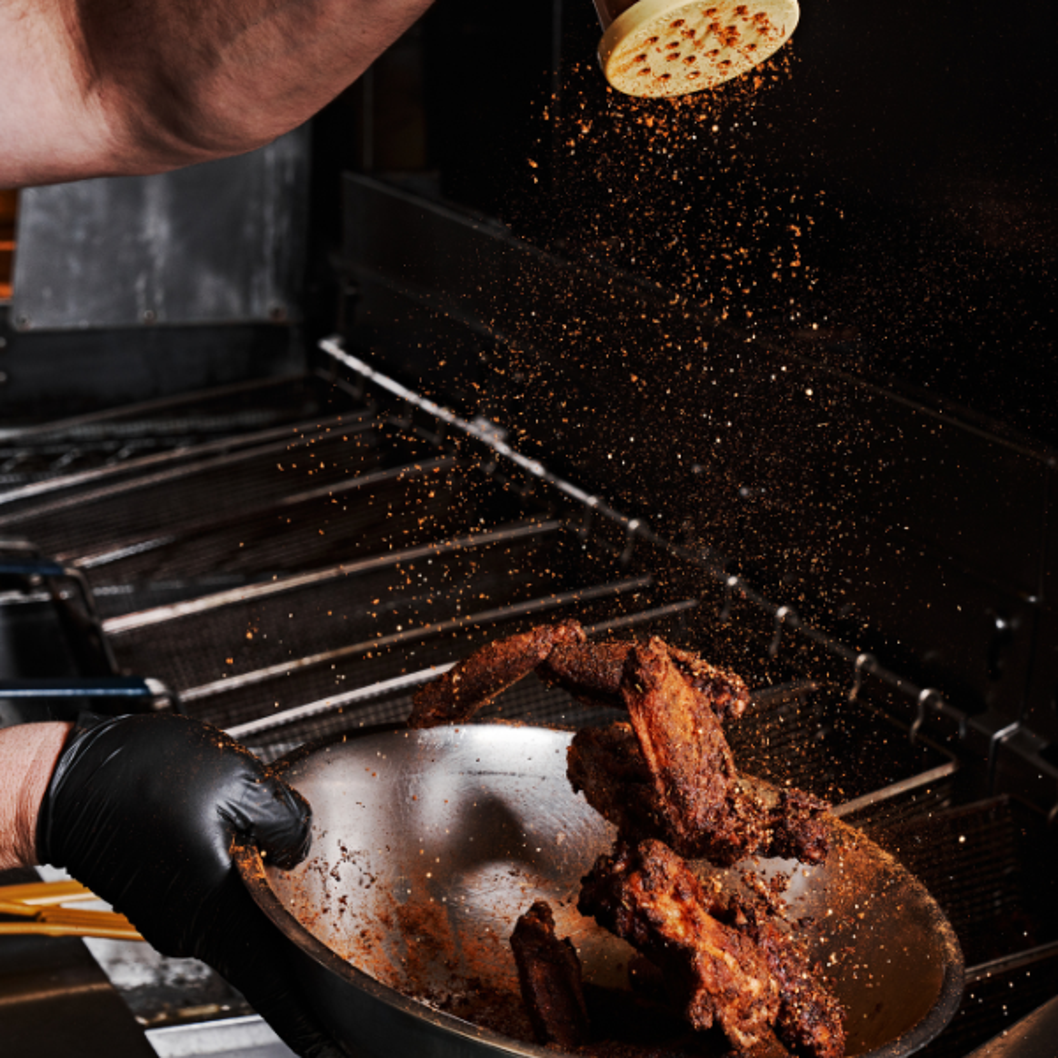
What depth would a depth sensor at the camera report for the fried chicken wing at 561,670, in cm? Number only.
84.5
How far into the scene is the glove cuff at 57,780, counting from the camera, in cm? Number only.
82.0
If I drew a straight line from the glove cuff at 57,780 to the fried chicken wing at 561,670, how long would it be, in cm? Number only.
22.9
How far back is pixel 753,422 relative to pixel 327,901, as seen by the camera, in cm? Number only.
31.2
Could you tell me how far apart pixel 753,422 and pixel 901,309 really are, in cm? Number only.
13.2
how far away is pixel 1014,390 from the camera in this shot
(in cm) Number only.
100.4
